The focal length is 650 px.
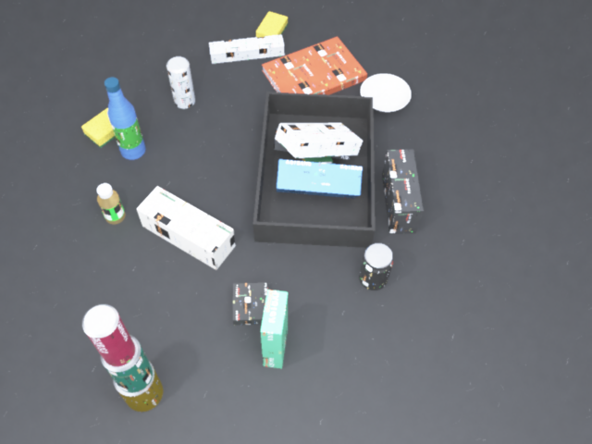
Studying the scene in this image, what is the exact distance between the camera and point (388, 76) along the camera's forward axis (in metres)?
1.68

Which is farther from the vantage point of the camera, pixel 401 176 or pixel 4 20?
pixel 4 20

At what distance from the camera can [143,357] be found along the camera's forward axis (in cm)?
109.3

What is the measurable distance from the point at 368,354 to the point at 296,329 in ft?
0.51

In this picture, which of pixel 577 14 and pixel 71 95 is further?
pixel 577 14

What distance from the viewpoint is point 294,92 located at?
5.421ft

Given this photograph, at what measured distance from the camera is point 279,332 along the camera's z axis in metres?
1.14

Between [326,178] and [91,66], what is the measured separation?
756mm

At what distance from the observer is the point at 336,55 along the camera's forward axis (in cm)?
172.6

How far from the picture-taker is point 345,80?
1.68 metres

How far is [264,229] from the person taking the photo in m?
1.40

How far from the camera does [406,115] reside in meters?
1.65

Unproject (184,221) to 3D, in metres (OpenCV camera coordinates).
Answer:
(-0.238, -0.001, 1.385)

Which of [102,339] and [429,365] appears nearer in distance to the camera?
[102,339]

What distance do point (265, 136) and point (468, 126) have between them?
1.713ft

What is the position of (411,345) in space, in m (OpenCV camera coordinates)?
(0.235, 0.252, 1.323)

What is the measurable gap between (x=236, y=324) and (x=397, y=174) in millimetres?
478
